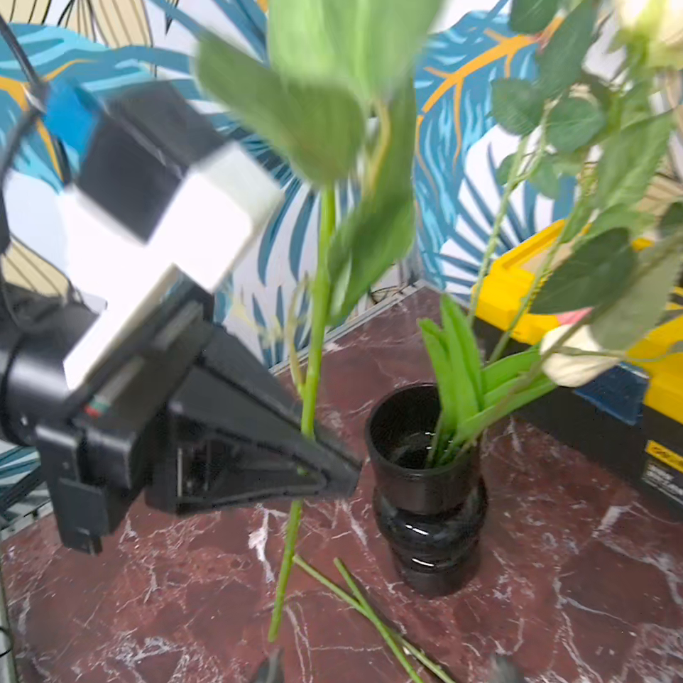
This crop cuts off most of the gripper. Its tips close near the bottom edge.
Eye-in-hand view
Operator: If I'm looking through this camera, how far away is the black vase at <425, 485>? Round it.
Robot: Depth: 0.35 metres.
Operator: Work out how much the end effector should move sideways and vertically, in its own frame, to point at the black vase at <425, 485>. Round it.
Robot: Shift 0.03 metres right and 0.12 metres down.
